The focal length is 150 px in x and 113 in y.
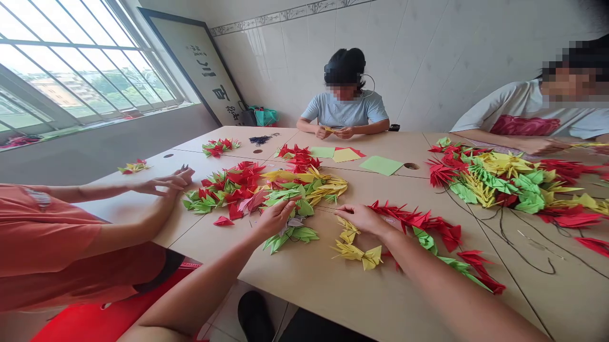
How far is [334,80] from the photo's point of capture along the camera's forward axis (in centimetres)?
74.7

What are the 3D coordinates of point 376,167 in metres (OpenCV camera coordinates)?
(0.304, -0.024, 0.595)

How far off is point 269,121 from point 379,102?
153.4cm

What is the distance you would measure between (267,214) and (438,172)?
0.577 meters

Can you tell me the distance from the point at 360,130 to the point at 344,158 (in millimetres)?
265

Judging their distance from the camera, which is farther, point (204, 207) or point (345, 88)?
point (345, 88)

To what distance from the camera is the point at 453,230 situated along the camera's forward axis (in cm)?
34.3

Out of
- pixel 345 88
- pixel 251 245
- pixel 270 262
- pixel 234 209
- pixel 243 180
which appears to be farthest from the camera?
pixel 345 88

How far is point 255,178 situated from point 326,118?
2.454 feet

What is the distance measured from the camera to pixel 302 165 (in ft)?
1.864

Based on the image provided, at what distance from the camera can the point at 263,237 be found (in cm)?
30.0

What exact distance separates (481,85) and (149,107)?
3109mm

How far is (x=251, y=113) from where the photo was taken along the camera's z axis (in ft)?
6.777

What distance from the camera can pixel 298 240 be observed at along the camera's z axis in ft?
1.201

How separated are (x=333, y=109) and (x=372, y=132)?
318 mm

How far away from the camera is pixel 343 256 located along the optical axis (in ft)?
1.038

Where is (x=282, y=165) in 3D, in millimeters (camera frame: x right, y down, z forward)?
(-74, -33, 636)

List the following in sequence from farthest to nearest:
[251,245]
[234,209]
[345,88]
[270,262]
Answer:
[345,88]
[234,209]
[270,262]
[251,245]

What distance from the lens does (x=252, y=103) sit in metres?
2.095

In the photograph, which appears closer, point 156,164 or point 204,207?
point 204,207

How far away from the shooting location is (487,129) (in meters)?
0.780

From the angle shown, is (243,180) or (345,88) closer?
(243,180)

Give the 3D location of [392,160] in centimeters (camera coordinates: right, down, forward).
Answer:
(39.4, -6.3, 63.7)
